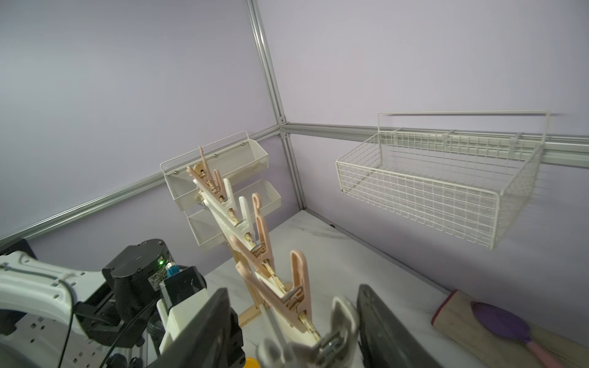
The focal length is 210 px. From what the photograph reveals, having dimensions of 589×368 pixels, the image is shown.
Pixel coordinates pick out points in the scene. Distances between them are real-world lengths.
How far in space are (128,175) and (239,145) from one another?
367mm

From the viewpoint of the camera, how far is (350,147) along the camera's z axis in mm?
636

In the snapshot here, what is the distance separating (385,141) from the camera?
1.634 ft

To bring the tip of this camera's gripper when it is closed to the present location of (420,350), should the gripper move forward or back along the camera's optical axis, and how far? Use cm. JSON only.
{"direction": "back", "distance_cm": 3.6}

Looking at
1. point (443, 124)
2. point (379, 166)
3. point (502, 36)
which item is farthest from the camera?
point (379, 166)

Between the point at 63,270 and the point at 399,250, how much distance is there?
765mm

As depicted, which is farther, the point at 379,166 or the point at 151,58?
the point at 151,58

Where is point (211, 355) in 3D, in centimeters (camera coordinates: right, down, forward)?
(-3.0, 6.3, 7.9)

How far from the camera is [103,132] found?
606 mm

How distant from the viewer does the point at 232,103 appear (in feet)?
2.572

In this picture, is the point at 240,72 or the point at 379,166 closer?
the point at 379,166

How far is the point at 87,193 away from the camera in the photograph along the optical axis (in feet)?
2.021

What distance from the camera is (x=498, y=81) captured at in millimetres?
316

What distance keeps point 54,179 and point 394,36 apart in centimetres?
91.9

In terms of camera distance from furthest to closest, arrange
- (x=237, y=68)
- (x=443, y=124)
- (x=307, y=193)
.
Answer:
1. (x=307, y=193)
2. (x=237, y=68)
3. (x=443, y=124)

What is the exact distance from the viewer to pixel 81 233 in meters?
0.623

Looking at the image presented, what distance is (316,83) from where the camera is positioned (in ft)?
2.122

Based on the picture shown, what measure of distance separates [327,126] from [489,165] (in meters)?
0.416

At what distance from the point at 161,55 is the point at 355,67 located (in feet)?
1.920

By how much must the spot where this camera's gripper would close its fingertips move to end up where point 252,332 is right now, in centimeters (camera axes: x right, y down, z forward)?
(-10.6, 34.7, 47.9)

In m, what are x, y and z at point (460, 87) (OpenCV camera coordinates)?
(0.294, -0.150, 0.357)

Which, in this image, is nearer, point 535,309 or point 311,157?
point 535,309

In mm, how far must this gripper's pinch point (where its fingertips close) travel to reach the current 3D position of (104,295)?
339

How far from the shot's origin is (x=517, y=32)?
11.14 inches

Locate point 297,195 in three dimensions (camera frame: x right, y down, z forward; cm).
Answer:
(3.5, 7.4, 103.4)

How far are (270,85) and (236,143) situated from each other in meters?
0.261

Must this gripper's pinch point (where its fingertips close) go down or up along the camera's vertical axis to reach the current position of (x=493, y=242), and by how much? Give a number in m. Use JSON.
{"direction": "down", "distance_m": 0.023}
